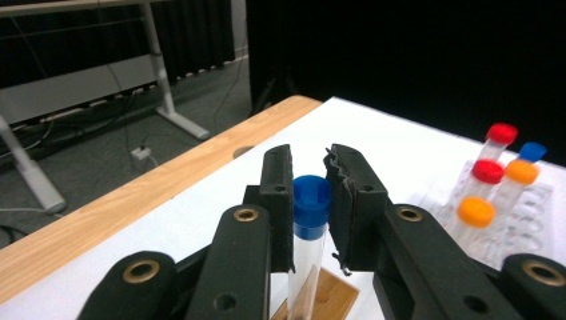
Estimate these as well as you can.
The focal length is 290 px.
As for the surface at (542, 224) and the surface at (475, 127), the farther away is the surface at (475, 127).
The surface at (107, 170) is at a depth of 139.3 centimetres.
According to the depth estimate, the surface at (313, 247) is 10.0 centimetres from the camera.
